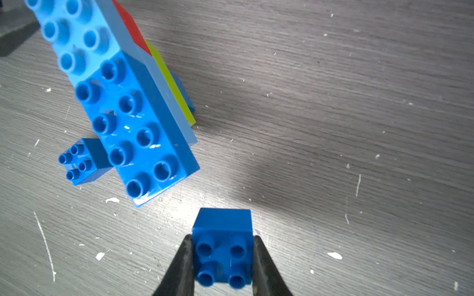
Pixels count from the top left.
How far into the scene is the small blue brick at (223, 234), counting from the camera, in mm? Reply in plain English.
From where the picture was taken, the small blue brick at (223, 234) is about 82 mm away.
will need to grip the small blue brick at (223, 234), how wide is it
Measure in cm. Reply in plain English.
The small blue brick at (223, 234) is approximately 2.9 cm in width.
